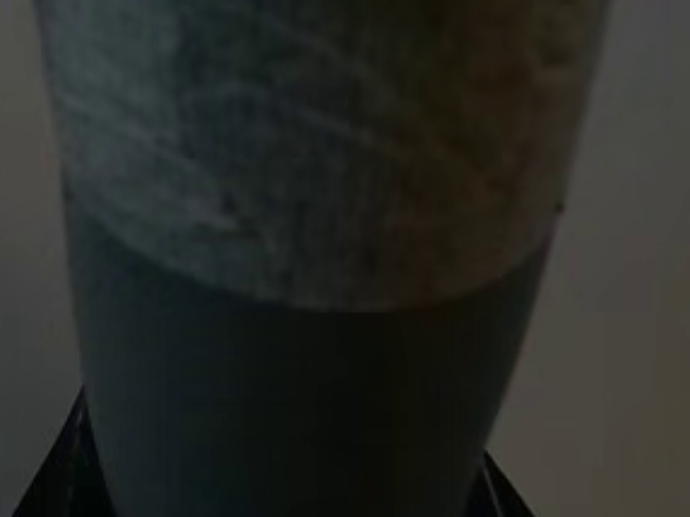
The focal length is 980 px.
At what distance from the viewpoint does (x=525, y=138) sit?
0.054m

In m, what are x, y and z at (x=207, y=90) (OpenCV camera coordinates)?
(-0.007, -0.009, 0.049)

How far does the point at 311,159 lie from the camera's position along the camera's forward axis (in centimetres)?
5.1

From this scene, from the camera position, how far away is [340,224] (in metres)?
0.053

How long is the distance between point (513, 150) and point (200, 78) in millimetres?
17

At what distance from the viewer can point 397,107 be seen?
0.049 m

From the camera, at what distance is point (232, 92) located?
49 millimetres

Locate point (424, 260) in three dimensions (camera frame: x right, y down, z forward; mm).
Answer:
(4, 0, 55)

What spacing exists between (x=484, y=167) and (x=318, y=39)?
0.012m

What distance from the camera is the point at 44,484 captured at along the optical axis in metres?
0.073

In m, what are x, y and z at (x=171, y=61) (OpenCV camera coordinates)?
(-0.009, -0.010, 0.049)

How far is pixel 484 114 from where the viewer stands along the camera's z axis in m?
0.051

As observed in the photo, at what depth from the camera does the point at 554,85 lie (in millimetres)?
53

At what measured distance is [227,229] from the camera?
0.175 ft

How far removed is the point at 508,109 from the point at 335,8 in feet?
0.036
